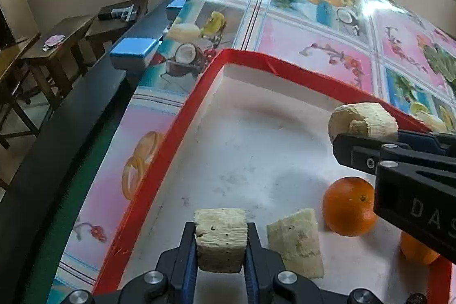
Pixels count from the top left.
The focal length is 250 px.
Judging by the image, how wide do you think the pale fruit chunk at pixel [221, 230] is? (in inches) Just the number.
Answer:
0.8
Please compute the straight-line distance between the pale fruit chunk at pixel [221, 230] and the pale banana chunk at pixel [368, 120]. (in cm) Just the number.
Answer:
9.8
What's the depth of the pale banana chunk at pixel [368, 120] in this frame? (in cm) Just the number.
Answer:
11.9
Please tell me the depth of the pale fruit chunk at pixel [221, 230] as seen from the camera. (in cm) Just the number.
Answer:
9.9
